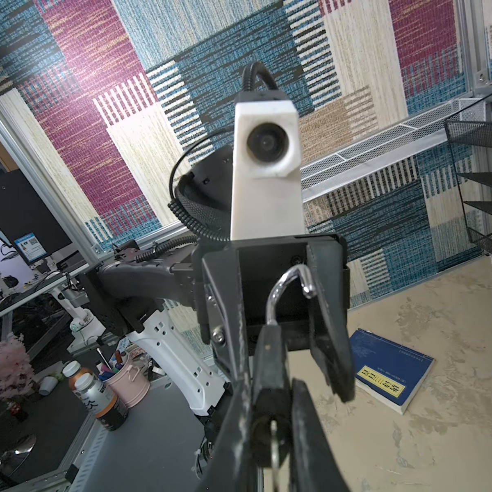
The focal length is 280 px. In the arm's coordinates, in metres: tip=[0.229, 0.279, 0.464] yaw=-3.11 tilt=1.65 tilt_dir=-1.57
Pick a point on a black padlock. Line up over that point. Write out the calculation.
Black padlock: at (269, 383)
Going straight down, the gripper lands: below the image
Error right in the image ≈ 0.007 m
Error up in the image ≈ -0.009 m (measured in the arm's xy plane; from this camera angle, the point appears above the landing spot)
Image right, in the arm's axes = (cos(yaw), sin(yaw)) = (cos(-3.11), sin(-3.11)) = (-1.000, -0.032)
Image up, in the arm's axes = (-sin(yaw), cos(yaw)) = (0.032, -1.000)
Move = error right * image right + error up * image up = 0.007 * (-1.000, -0.032) + (-0.009) * (0.032, -1.000) = (-0.007, 0.009) m
Goal = tip + move = (0.229, 0.279) + (-0.007, 0.009) = (0.222, 0.288) m
Length of the move = sqrt((-0.007)^2 + 0.009^2) = 0.011 m
Lined up already (within 0.02 m)? 0.011 < 0.02, so yes
